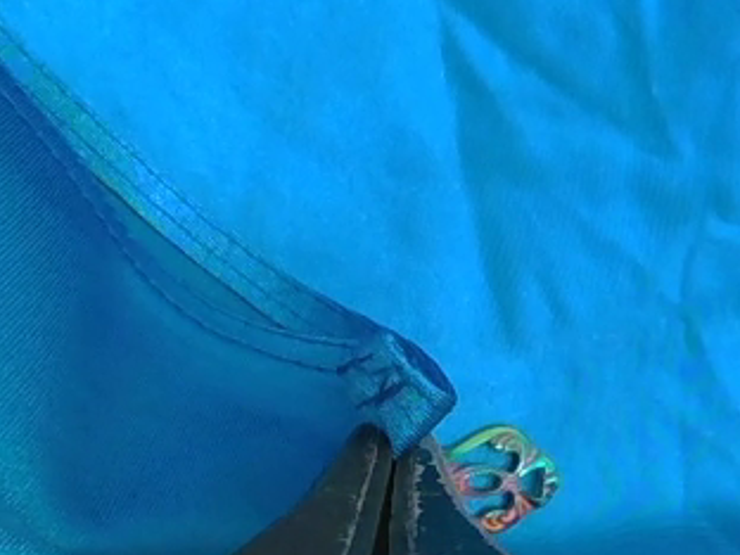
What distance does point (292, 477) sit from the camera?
175mm

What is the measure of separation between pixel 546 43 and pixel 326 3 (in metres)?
0.057

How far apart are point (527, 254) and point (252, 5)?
0.084 meters

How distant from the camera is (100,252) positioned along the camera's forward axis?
0.169 m

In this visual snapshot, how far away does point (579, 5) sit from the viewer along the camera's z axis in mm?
221

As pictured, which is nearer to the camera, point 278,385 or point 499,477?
point 278,385

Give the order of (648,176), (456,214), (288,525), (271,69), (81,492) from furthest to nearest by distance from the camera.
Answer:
(648,176), (456,214), (271,69), (81,492), (288,525)

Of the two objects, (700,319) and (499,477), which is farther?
(700,319)

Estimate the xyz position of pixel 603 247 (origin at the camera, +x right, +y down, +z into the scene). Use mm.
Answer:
(59, -7, 229)

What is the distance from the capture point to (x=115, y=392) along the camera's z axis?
0.554ft

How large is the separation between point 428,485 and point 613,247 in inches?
5.18

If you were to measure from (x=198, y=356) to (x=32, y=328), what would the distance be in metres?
0.029

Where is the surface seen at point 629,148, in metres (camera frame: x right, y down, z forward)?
(0.066, -0.033, 0.231)

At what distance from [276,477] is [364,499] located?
0.068 metres

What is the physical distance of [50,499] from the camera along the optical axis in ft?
0.531

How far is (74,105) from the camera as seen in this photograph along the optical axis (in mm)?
168

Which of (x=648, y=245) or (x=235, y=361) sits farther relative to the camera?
(x=648, y=245)

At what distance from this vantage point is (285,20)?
18.7cm

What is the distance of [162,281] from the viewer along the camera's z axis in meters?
0.174

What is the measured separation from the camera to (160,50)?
0.176m

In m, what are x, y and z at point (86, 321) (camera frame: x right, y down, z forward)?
(-0.050, 0.008, 0.167)

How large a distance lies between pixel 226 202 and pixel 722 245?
0.141m

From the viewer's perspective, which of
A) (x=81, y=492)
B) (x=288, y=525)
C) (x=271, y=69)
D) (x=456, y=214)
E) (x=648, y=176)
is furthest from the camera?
(x=648, y=176)
